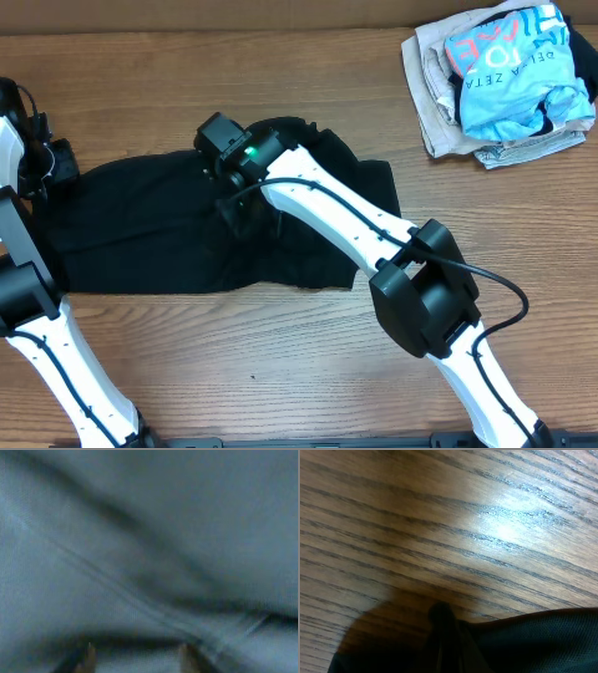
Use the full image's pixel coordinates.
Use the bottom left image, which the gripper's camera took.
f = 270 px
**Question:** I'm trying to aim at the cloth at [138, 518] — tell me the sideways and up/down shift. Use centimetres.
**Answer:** Move 0 centimeters to the right and 4 centimeters up to align with the cloth at [138, 518].

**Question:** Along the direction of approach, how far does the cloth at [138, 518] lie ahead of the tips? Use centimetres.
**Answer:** I'd say 5 centimeters.

